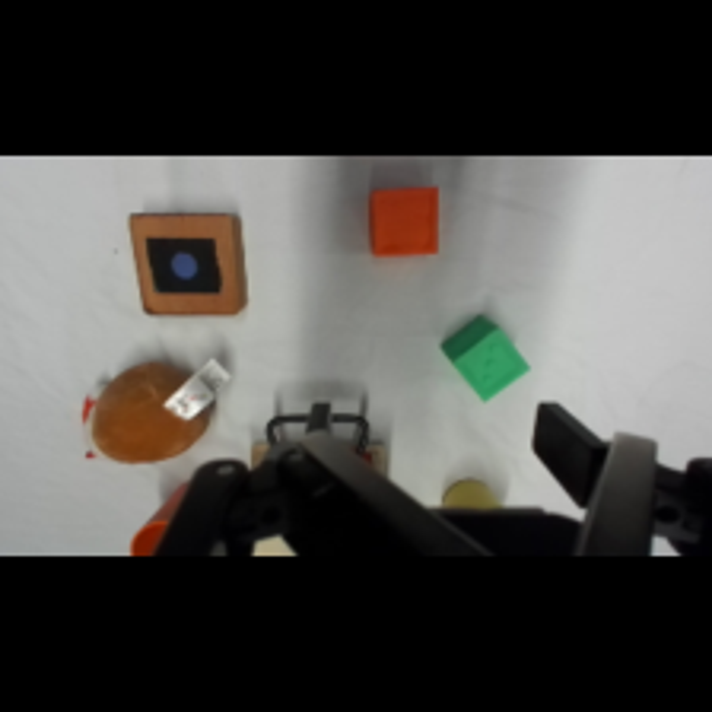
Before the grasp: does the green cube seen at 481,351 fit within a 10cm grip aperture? Yes
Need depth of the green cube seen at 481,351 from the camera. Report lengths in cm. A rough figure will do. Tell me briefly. The depth is 37cm.
